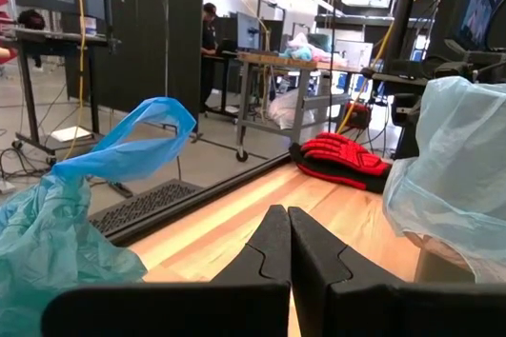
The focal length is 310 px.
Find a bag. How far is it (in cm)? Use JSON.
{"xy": [475, 194], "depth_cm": 19.1}
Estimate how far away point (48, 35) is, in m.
2.224
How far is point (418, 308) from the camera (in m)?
0.035
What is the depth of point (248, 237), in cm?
41.1
